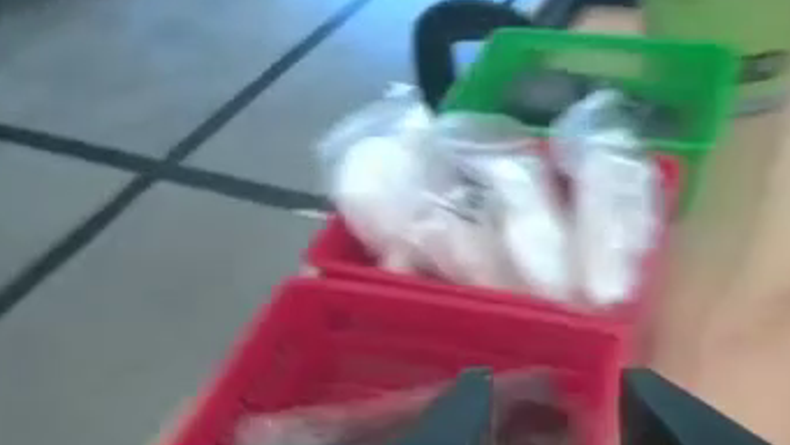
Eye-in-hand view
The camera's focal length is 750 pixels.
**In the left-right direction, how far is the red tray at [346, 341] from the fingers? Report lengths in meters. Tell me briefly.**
From here, 0.079 m left.

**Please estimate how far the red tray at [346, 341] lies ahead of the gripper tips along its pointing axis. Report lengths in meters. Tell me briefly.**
Around 0.206 m to go.

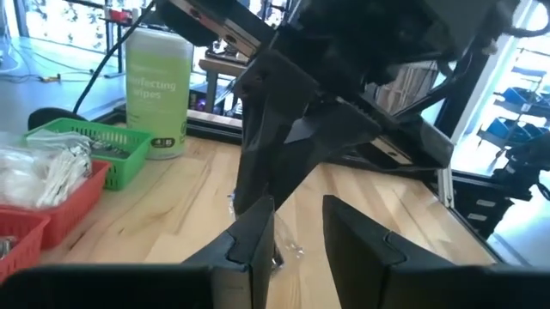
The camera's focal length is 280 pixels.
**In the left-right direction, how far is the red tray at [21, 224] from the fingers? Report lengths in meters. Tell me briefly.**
From here, 0.246 m left.

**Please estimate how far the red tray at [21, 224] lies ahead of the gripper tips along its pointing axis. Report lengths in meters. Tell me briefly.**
Around 0.120 m to go.

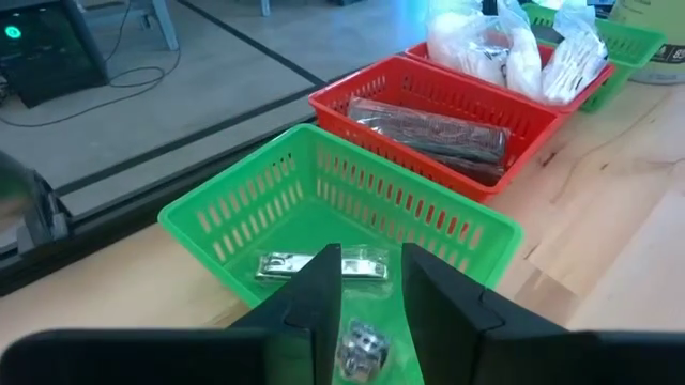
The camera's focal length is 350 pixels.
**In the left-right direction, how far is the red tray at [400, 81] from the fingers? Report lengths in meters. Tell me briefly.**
From here, 0.041 m right.

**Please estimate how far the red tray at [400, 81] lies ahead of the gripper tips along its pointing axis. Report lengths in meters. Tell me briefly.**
Around 0.240 m to go.

